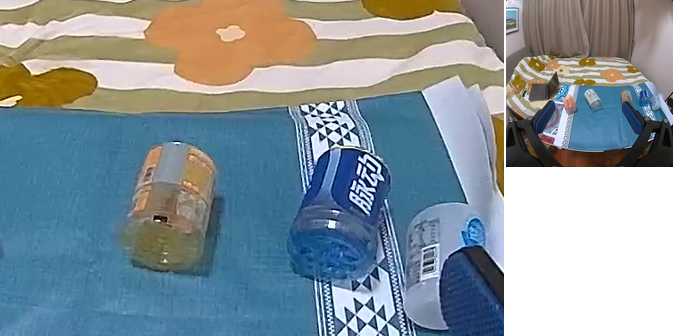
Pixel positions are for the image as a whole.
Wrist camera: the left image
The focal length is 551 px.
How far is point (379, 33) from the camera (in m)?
0.951
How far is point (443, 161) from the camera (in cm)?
47.7
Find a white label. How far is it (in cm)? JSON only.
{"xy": [433, 251], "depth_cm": 34.4}
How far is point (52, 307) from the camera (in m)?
0.371
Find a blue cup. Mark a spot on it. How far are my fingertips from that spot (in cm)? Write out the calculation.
Where the fingertips would meet: at (210, 247), depth ≈ 12.9 cm
Blue cup: at (340, 212), depth ≈ 36.4 cm
Ahead = object depth - fingertip depth = 36.4 - 12.9 = 23.5 cm
Right of the fingertips ≈ 9.1 cm
Down from the fingertips ≈ 4.3 cm
Total distance = √(ahead² + right² + down²) = √(23.5² + 9.1² + 4.3²) = 25.6 cm
